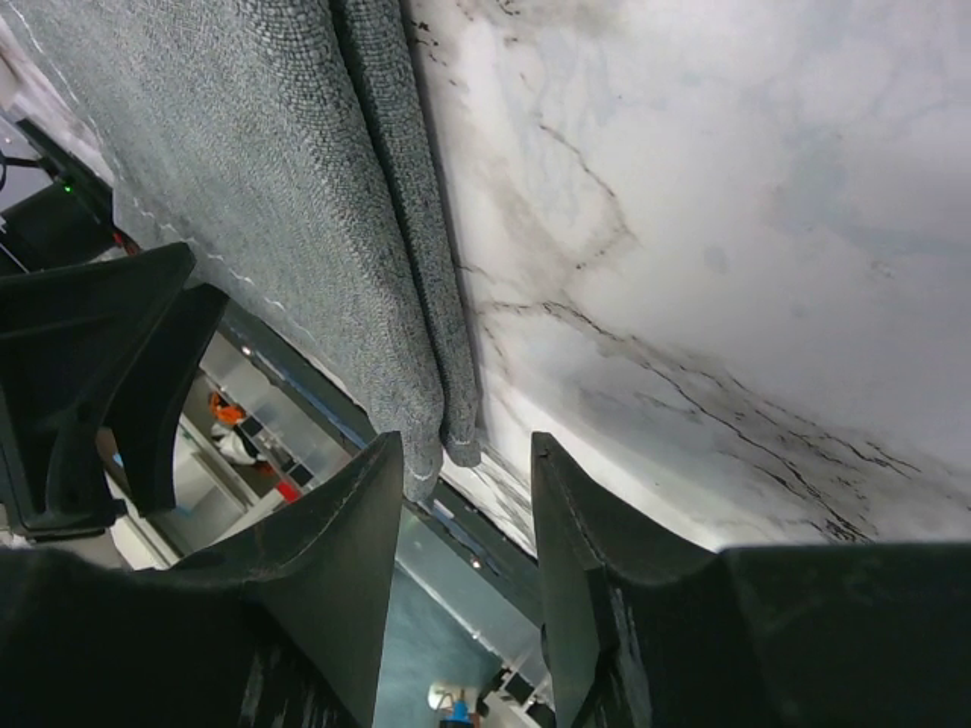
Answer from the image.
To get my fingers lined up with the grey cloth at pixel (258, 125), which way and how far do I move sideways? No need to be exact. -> left: 5 centimetres
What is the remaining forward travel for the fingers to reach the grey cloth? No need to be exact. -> 7 centimetres
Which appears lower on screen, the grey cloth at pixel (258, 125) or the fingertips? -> the fingertips
